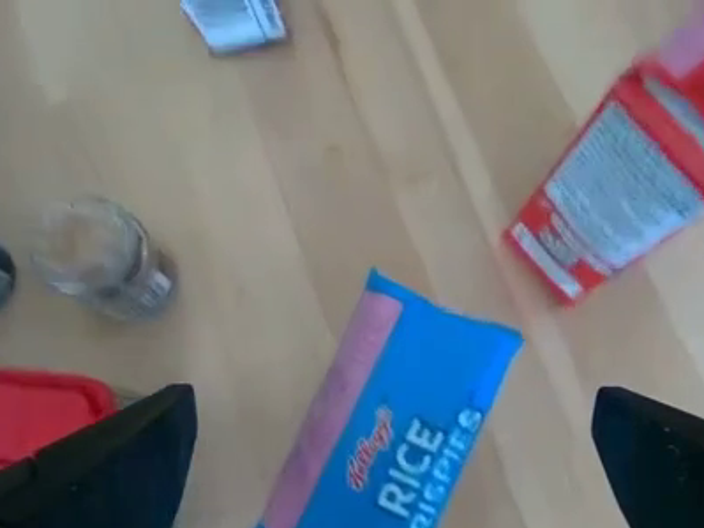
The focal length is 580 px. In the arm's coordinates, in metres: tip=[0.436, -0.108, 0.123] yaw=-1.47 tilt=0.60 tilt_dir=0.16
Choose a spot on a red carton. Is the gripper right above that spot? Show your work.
Red carton: at (685, 143)
Where the gripper would land: (400, 413)
Gap right in the picture ≈ 0.070 m
Gap up in the picture ≈ 0.063 m
Picture right, in the arm's axes = (cos(yaw), sin(yaw)) = (cos(-1.47), sin(-1.47)) = (0.101, -0.995)
Picture up, in the arm's axes = (-sin(yaw), cos(yaw)) = (0.995, 0.101)
Move = gap right * picture right + gap up * picture up = 0.070 * (0.101, -0.995) + 0.063 * (0.995, 0.101) = (0.070, -0.063) m
Goal = tip + move = (0.436, -0.108) + (0.070, -0.063) = (0.506, -0.171) m
Length of the move = sqrt(0.070^2 + (-0.063)^2) = 0.094 m
Lined up (within 0.02 m)? 0.094 >= 0.02, so no
